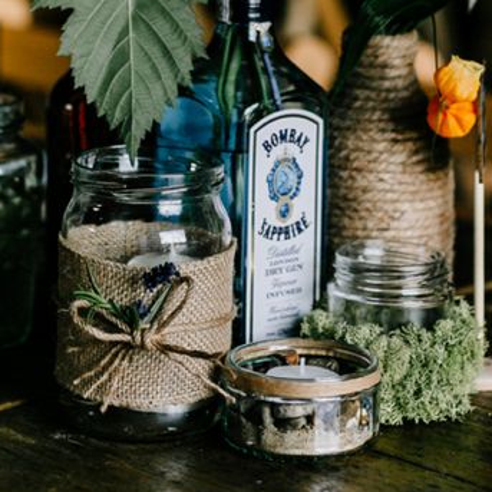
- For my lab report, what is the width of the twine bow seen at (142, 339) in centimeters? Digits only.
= 9
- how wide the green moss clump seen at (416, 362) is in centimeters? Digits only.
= 10
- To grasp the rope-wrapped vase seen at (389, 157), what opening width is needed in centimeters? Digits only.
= 7
